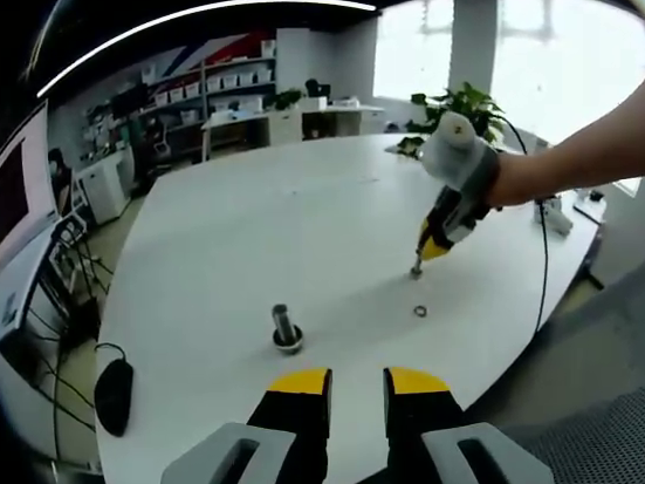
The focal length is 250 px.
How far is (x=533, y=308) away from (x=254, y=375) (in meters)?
0.431

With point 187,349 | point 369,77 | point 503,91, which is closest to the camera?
point 187,349

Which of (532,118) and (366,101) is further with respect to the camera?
(366,101)

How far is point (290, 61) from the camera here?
4083mm

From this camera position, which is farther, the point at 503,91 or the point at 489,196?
the point at 503,91

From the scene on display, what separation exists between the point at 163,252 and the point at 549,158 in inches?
25.89

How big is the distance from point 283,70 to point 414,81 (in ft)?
8.978

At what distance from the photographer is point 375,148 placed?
3.381ft

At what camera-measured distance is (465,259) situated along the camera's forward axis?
1.310ft

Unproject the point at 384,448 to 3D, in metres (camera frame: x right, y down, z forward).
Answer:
(0.054, 0.201, 0.175)

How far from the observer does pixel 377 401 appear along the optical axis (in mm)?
219

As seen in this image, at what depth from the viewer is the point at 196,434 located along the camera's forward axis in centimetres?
18.5

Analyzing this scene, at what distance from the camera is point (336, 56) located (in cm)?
418.8

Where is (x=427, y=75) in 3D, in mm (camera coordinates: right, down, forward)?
(1354, -2353, 2647)

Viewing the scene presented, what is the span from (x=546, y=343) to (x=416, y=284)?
9.30 inches

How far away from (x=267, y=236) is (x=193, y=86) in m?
5.132

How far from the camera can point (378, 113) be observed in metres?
3.016

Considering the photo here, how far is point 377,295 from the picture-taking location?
1.129ft

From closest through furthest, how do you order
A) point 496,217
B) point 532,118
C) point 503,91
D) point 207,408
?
point 207,408 → point 496,217 → point 532,118 → point 503,91

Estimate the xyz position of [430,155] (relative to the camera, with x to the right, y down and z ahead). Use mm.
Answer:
(110, -93, 232)

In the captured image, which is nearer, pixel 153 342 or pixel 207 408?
pixel 207 408

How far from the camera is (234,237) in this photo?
0.485m

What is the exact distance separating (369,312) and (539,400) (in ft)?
0.880
